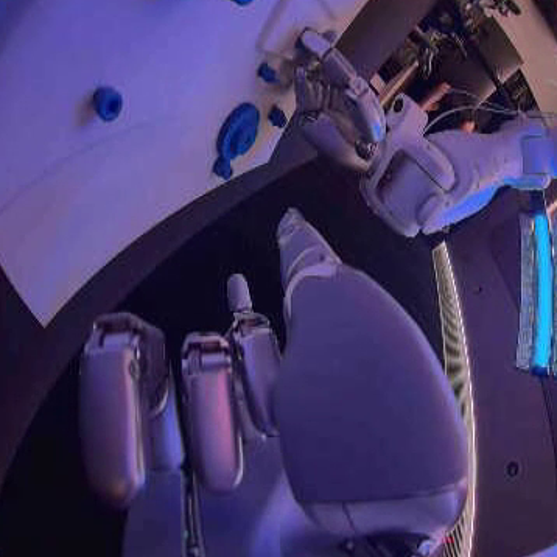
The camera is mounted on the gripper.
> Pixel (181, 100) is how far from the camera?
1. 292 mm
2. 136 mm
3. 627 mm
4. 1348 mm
2
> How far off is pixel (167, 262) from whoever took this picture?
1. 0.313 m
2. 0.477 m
1
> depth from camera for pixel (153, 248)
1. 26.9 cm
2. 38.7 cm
1
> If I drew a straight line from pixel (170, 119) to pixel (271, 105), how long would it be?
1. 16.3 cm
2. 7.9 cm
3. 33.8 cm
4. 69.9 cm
1
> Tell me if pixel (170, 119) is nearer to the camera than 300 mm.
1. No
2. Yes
2
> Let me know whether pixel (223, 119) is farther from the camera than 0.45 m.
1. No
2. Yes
1
